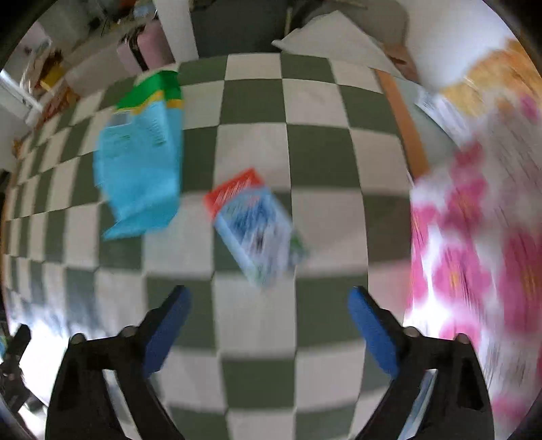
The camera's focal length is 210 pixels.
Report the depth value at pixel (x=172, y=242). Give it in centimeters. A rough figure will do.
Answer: Around 17 cm
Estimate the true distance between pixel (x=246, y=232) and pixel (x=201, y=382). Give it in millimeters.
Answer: Around 157 mm
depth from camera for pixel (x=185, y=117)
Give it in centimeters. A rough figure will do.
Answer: Around 19 cm
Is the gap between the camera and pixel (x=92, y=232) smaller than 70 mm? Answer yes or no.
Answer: No
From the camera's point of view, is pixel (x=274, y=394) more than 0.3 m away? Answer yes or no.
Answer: No
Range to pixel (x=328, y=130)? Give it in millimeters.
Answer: Around 194 mm
